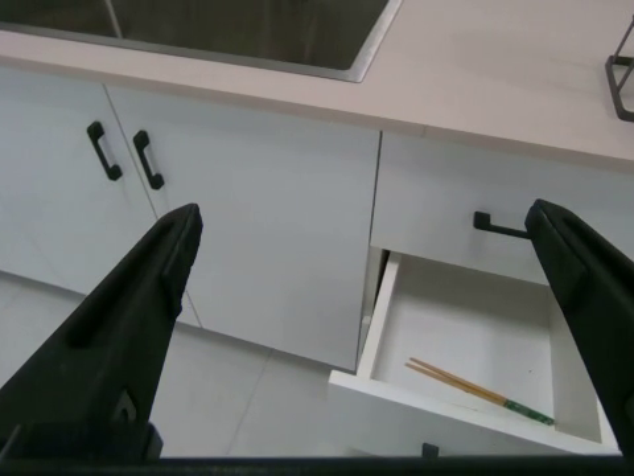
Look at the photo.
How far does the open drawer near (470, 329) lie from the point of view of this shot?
75.5 cm
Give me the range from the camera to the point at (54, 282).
107.7 cm
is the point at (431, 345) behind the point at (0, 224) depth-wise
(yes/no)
no
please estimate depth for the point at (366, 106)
50.6 cm
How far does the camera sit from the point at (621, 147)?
44.9 cm
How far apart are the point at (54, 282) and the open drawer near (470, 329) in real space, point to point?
96.8 cm
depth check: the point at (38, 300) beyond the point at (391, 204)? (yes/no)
yes
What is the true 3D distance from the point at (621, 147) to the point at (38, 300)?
134.5 cm
